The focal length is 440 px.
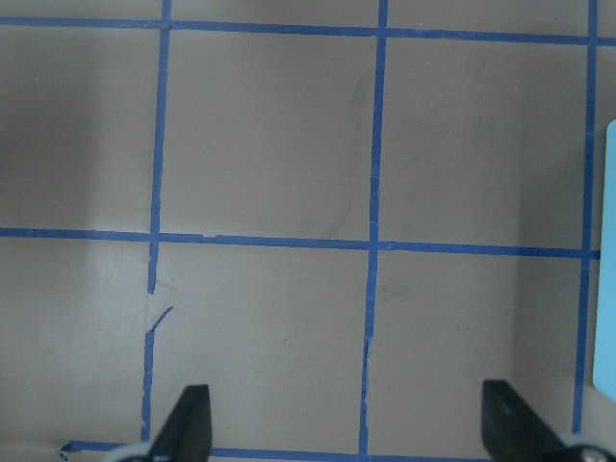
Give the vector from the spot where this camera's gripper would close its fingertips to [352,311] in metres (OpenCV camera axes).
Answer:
(0.033, 0.034, 0.339)

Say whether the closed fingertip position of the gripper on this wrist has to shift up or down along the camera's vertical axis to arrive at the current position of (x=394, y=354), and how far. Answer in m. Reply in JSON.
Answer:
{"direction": "down", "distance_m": 0.082}

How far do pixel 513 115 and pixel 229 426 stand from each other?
0.47 meters

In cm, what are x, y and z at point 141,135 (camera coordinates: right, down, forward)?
(-19.4, -10.4, 49.9)

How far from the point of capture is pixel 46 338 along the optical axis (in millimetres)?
501

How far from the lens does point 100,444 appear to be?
50.1cm

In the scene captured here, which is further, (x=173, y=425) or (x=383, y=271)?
(x=383, y=271)

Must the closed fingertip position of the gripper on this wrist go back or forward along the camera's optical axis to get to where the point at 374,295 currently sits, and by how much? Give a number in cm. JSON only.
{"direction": "forward", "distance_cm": 33.9}

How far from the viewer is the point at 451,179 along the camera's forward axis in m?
0.50

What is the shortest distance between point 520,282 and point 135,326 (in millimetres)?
435

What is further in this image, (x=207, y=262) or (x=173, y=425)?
(x=207, y=262)

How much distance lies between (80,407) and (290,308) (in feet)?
0.86

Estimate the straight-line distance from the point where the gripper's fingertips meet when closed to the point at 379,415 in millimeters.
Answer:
376

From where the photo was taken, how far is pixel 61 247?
0.50 meters

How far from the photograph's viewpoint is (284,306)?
49.9 cm

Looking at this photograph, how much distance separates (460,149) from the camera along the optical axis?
1.631 ft

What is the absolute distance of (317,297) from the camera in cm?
49.9

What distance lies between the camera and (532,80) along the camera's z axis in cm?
49.6

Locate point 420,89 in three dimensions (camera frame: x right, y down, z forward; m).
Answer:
(0.119, -0.155, 0.497)

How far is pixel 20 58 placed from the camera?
0.50 meters

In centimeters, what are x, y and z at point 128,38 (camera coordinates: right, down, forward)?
(-20.8, -21.4, 49.9)

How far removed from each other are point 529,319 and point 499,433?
0.41m

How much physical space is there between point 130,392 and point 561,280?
1.642 ft

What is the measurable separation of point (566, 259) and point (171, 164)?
455 mm
